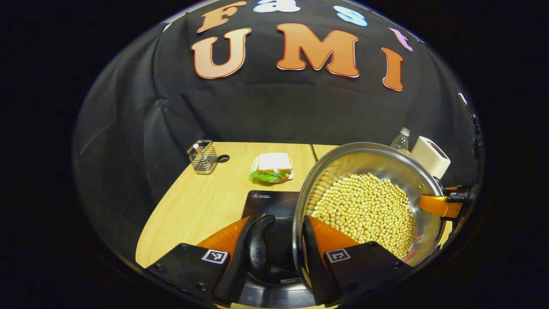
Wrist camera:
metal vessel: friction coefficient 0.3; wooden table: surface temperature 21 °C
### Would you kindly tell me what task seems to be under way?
Handling a metal vessel of beans

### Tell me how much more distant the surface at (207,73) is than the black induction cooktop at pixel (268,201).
9.0 centimetres.

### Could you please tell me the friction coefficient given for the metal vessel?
0.3

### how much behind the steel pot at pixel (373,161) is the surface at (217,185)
18.3 centimetres.

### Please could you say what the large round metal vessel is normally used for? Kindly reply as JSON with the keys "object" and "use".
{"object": "round metal vessel", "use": "holding, mixing or cooking food"}

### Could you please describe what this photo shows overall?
A fisheye view shows a light wooden table in front of a dark cloth backdrop with the letters "Fast UMI" on it. A gripper with black and orange parts is in the foreground, next to a shiny metal vessel full of small round beige items that look like soybeans. A flat black device, a small metal rack and a white item with something green are also on the table.

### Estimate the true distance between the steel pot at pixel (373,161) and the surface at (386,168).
4.0 centimetres.

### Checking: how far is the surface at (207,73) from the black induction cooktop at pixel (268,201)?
57.7 centimetres.

